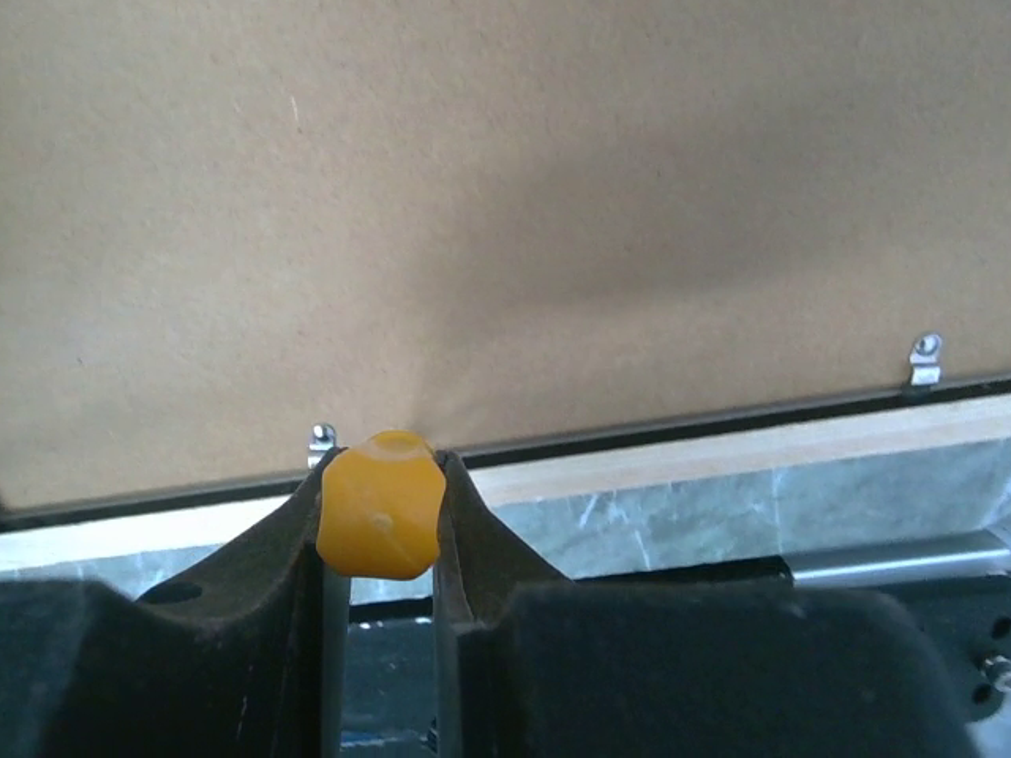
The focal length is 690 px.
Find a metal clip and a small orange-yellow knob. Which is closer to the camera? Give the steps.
Metal clip: at (928, 346), depth ≈ 19.5 cm
Small orange-yellow knob: at (387, 521), depth ≈ 10.2 cm
Depths: 10.2 < 19.5
Closer: small orange-yellow knob
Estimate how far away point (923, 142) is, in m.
0.171
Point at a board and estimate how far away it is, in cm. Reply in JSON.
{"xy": [485, 221], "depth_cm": 18.0}
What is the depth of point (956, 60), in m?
0.163
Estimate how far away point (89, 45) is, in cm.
16.2
